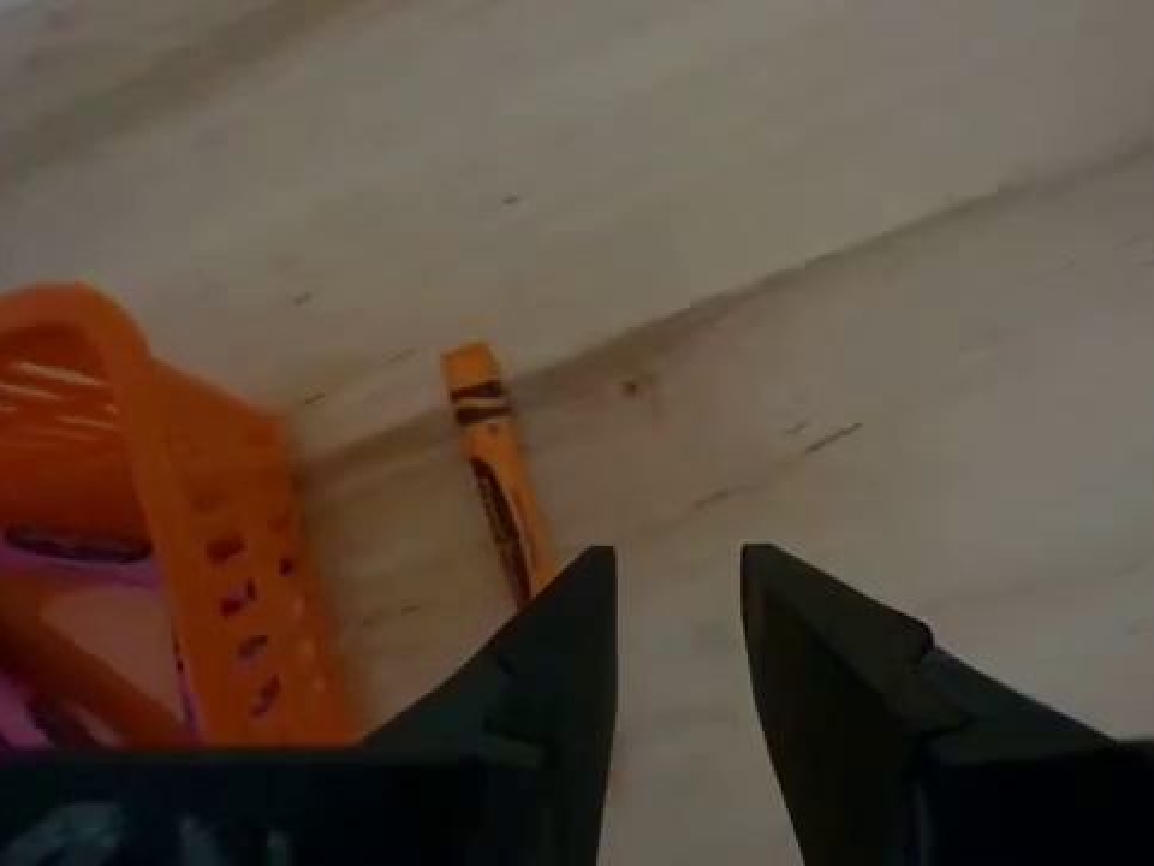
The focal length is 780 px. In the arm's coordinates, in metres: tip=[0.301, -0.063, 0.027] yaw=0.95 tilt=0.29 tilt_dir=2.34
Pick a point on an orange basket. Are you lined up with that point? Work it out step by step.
Orange basket: pixel (22, 424)
Where the gripper would land: (664, 534)
Offset right in the image ≈ -0.097 m
Offset up in the image ≈ 0.022 m
Image right, in the arm's axes = (cos(yaw), sin(yaw)) = (cos(0.95), sin(0.95)) = (0.582, 0.813)
Image up, in the arm's axes = (-sin(yaw), cos(yaw)) = (-0.813, 0.582)
Move = offset right × image right + offset up × image up = -0.097 × (0.582, 0.813) + 0.022 × (-0.813, 0.582) = (-0.074, -0.066) m
New position = tip + move = (0.301, -0.063) + (-0.074, -0.066) = (0.227, -0.129) m
Length of the move = √((-0.074)² + (-0.066)²) = 0.099 m
Lined up (within 0.02 m)? 0.099 ≥ 0.02, so no
